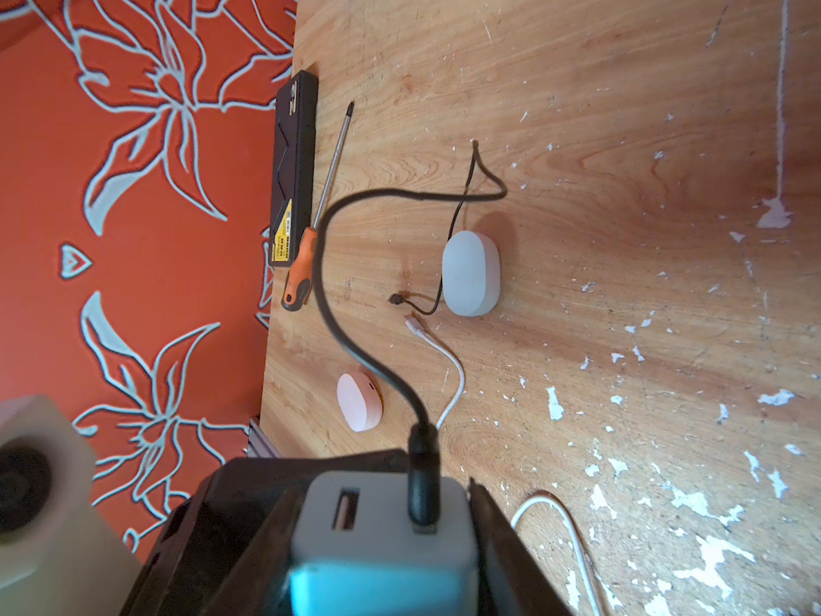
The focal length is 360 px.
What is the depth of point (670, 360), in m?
0.191
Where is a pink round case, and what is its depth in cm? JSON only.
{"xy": [358, 399], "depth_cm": 36.5}
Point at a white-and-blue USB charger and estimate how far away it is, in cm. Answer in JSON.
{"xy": [381, 539], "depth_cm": 7.4}
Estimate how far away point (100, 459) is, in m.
0.534
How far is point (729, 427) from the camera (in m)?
0.172
